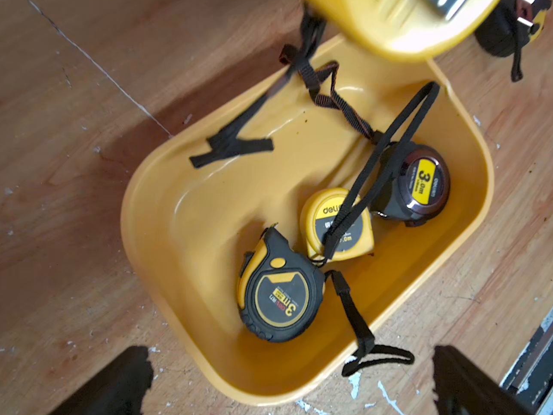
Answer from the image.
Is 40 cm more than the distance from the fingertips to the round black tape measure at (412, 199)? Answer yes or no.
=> Yes.
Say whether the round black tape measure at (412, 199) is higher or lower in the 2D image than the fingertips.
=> Higher.
